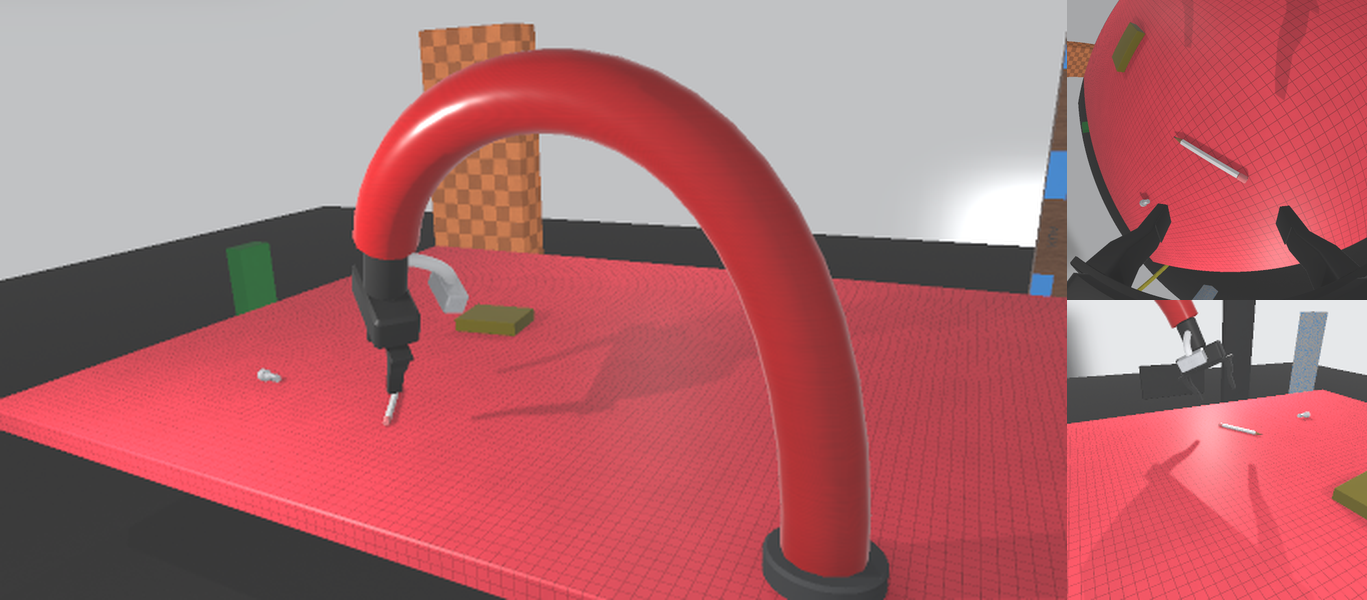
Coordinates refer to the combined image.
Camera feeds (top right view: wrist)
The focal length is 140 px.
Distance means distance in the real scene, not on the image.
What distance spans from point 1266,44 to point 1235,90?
0.064 metres

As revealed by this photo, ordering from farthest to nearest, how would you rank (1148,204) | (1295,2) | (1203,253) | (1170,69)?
(1148,204), (1203,253), (1170,69), (1295,2)

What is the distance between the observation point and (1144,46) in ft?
0.674

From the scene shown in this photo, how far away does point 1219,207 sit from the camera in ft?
0.614

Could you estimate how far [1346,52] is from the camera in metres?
0.079

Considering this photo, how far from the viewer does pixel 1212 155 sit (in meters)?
0.176

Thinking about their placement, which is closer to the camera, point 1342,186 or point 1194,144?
point 1342,186

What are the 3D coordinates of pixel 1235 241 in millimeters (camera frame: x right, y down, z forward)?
(26, 139, 187)

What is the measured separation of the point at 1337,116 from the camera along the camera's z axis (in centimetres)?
10.2

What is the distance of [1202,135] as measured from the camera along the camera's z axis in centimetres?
17.7

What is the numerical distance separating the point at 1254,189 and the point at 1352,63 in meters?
0.179

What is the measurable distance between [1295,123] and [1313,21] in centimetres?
12.3

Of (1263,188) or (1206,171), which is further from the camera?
(1206,171)

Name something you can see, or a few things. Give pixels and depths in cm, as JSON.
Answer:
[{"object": "bolt", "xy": [1144, 202], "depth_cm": 26.3}, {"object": "box", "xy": [1127, 47], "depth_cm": 20.3}, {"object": "pencil", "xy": [1213, 160], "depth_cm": 16.7}]

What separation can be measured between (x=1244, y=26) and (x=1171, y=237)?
39.1 cm

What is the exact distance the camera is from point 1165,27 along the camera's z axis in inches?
6.87

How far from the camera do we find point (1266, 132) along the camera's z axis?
140 mm

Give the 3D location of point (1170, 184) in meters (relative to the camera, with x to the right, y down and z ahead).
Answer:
(-0.077, 0.056, 0.225)
